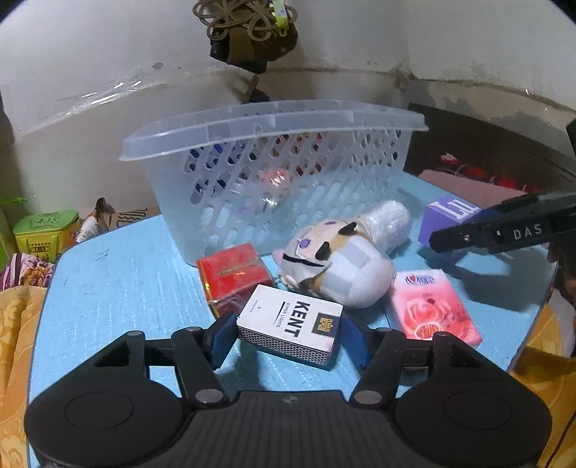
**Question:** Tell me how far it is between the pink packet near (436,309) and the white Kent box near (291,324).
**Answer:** 9.2 cm.

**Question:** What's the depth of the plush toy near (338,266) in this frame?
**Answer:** 15.2 cm.

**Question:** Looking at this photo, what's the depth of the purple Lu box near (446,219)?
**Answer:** 18.9 cm.

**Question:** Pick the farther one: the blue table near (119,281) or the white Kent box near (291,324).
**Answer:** The blue table.

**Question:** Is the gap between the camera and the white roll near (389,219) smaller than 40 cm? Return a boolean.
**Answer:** True

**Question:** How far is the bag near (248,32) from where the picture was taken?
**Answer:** 54.9 cm.

